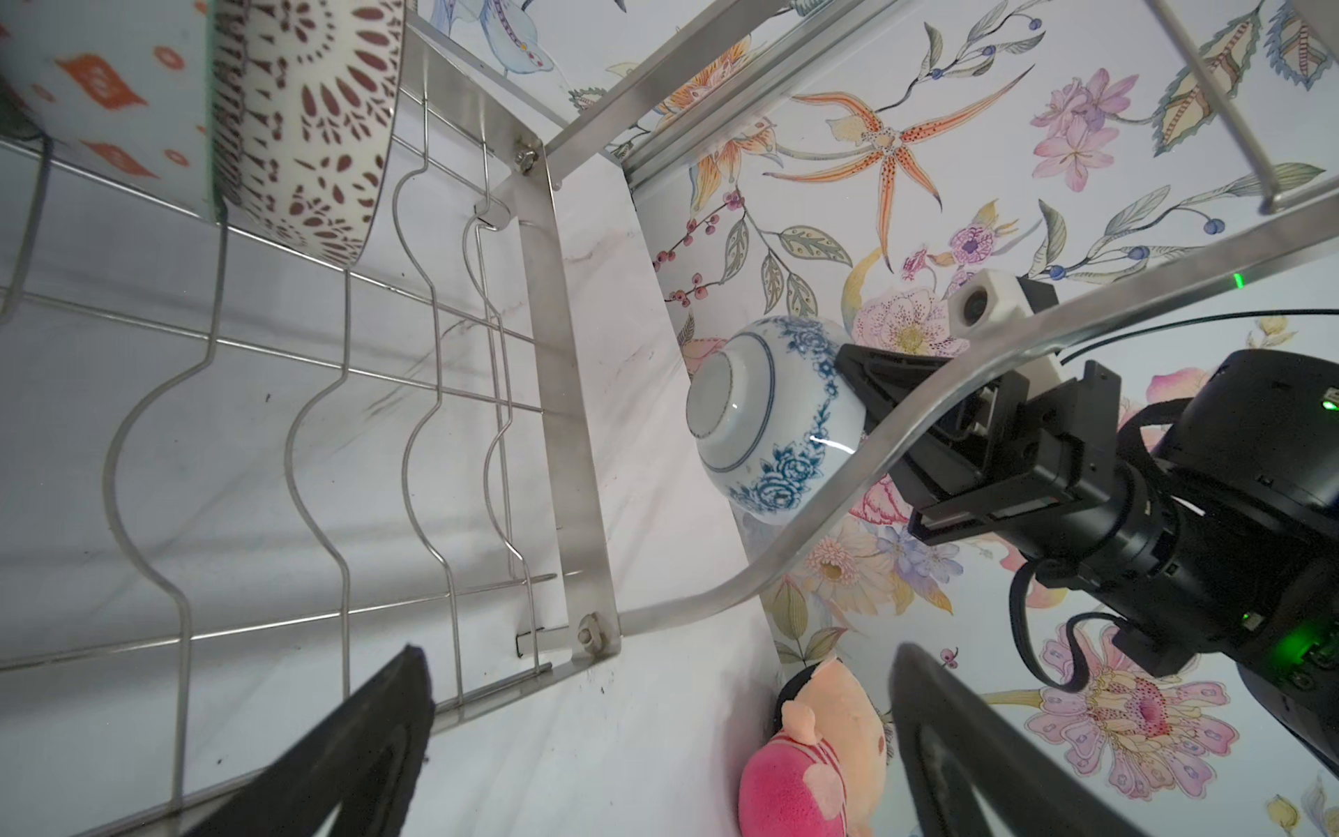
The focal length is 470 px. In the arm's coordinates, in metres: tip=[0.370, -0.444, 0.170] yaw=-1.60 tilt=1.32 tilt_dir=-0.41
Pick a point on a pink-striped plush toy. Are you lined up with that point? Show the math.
Pink-striped plush toy: at (817, 755)
Going straight down, the gripper lands at: (289, 730)
Offset right in the picture ≈ 0.338 m
Offset up in the picture ≈ 0.001 m
Picture right, in the arm's axes = (cos(yaw), sin(yaw)) = (cos(-1.60), sin(-1.60)) = (-0.029, -1.000)
Picture up, in the arm's axes = (-sin(yaw), cos(yaw)) = (1.000, -0.029)
Move = offset right × picture right + offset up × picture up = 0.338 × (-0.029, -1.000) + 0.001 × (1.000, -0.029) = (-0.009, -0.338) m
New position = tip + move = (0.370, -0.444) + (-0.009, -0.338) = (0.361, -0.782) m
Length of the move = √((-0.009)² + (-0.338)²) = 0.338 m
Lined up (within 0.02 m)? 0.338 ≥ 0.02, so no
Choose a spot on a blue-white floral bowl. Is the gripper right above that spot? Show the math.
Blue-white floral bowl: at (775, 413)
Going straight down, the gripper lands at: (289, 730)
Offset right in the picture ≈ 0.100 m
Offset up in the picture ≈ 0.122 m
Picture right, in the arm's axes = (cos(yaw), sin(yaw)) = (cos(-1.60), sin(-1.60)) = (-0.029, -1.000)
Picture up, in the arm's axes = (-sin(yaw), cos(yaw)) = (1.000, -0.029)
Move = offset right × picture right + offset up × picture up = 0.100 × (-0.029, -1.000) + 0.122 × (1.000, -0.029) = (0.119, -0.104) m
New position = tip + move = (0.370, -0.444) + (0.119, -0.104) = (0.489, -0.548) m
Length of the move = √(0.119² + (-0.104)²) = 0.158 m
Lined up (within 0.02 m)? 0.158 ≥ 0.02, so no
